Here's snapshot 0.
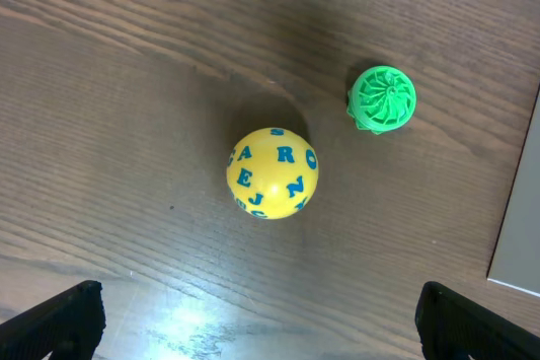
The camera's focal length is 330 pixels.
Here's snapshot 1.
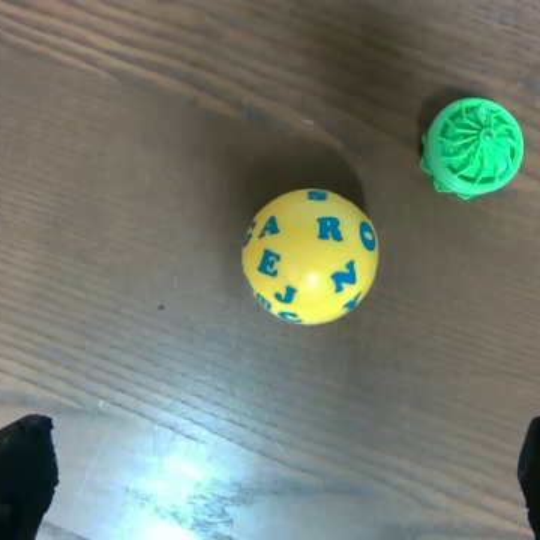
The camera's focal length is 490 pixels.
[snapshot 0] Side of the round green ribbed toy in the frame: right.
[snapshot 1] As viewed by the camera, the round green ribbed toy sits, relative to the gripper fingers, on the right.
